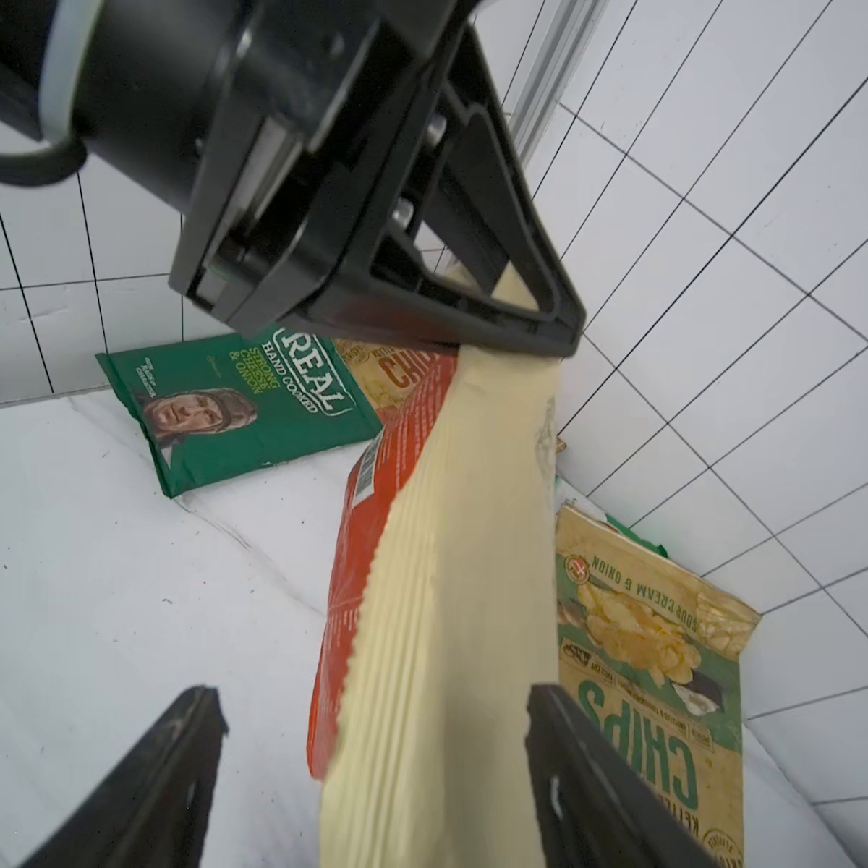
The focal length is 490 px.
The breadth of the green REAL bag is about 24.8 cm.
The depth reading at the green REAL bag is 52.3 cm.
